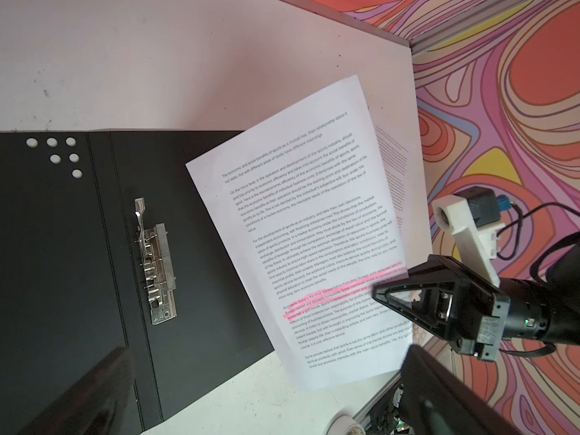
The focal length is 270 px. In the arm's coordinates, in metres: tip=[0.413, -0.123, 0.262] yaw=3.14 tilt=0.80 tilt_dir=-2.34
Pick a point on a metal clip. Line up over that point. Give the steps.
Metal clip: pixel (154, 246)
Going straight down, the gripper lands at: (125, 278)
Offset right in the image ~ 0.027 m
Offset up in the image ~ 0.032 m
Image right, in the arm's axes = (cos(yaw), sin(yaw)) = (cos(3.14), sin(3.14)) = (-1.000, 0.002)
Image up, in the arm's axes = (-sin(yaw), cos(yaw)) = (-0.002, -1.000)
Move = offset right * image right + offset up * image up = 0.027 * (-1.000, 0.002) + 0.032 * (-0.002, -1.000) = (-0.027, -0.032) m
Target = tip + move = (0.413, -0.123) + (-0.027, -0.032) = (0.386, -0.155) m
Distance to move = sqrt((-0.027)**2 + (-0.032)**2) = 0.042 m
Lined up before moving (within 0.02 m)? 0.042 >= 0.02, so no
